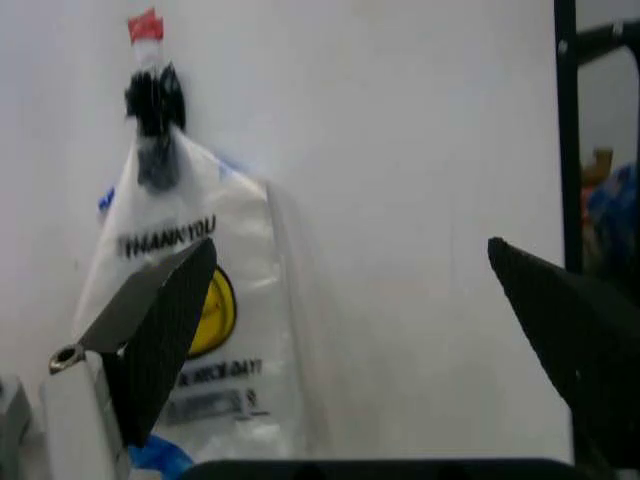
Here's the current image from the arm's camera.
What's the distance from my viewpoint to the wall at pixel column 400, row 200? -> 41.2 centimetres
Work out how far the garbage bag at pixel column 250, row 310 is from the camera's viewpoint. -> 44.6 centimetres
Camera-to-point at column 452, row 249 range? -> 40.5 centimetres
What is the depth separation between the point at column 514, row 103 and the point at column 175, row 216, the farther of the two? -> 9.5 centimetres
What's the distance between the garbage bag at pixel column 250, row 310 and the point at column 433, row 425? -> 28.0 centimetres
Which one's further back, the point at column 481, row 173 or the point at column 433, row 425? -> the point at column 433, row 425
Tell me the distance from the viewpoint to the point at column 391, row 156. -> 40.6 centimetres
